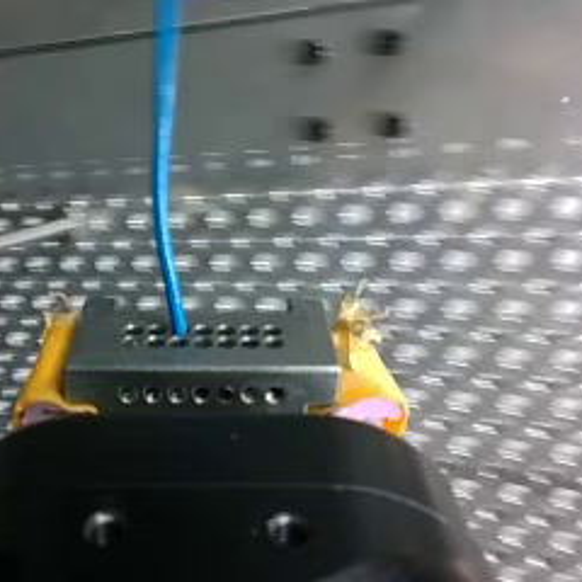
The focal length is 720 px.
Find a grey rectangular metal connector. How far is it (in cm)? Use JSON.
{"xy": [253, 362], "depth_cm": 11.1}
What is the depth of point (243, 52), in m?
0.304
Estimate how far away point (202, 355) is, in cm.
11.3
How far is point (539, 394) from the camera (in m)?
0.297
